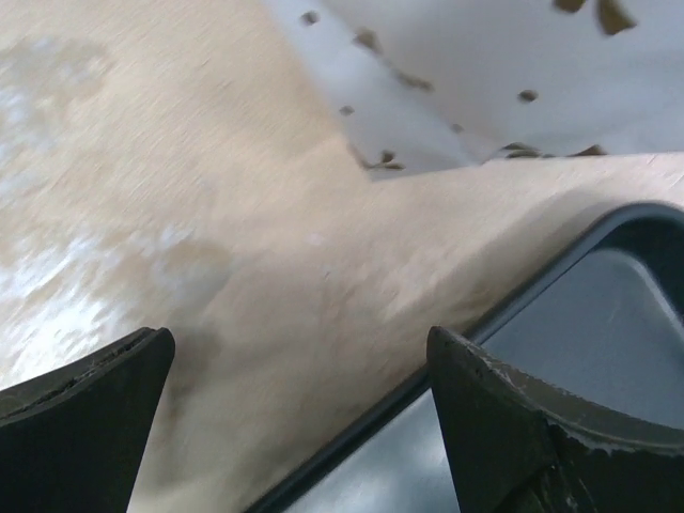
gripper tip distance to the black tray @ column 640, row 315 = 0.154 metres
